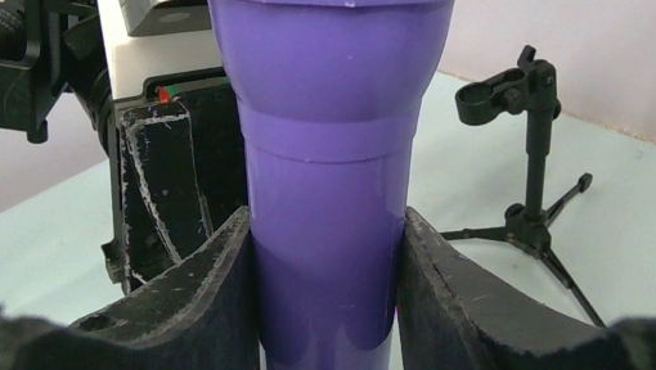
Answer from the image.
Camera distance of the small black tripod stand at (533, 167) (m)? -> 0.449
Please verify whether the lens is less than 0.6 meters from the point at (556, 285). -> yes
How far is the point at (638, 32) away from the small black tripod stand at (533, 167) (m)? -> 0.263
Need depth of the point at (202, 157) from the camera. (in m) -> 0.199
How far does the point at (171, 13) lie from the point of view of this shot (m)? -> 0.173
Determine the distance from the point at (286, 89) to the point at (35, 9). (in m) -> 0.211
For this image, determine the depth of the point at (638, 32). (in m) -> 0.584
